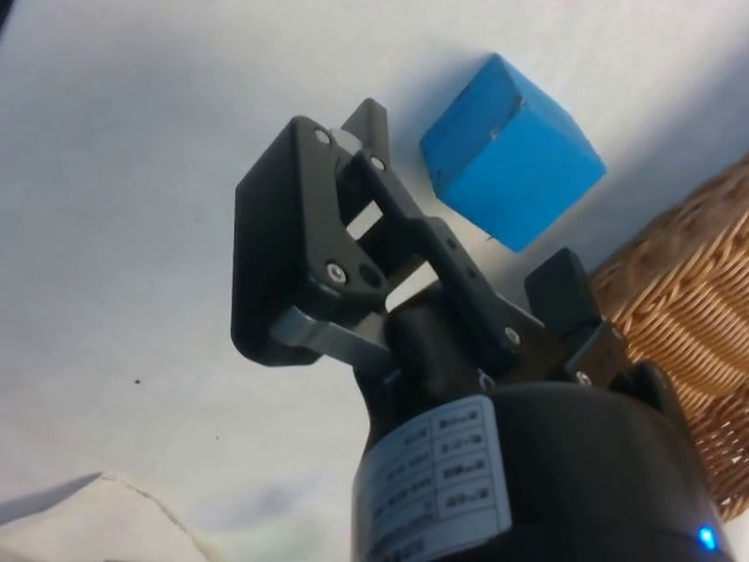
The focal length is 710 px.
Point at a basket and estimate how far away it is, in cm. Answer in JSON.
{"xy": [691, 340], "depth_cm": 39.7}
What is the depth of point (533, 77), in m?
0.308
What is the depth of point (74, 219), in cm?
33.2
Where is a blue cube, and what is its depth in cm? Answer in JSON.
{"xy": [513, 152], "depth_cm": 27.4}
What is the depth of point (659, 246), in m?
0.341
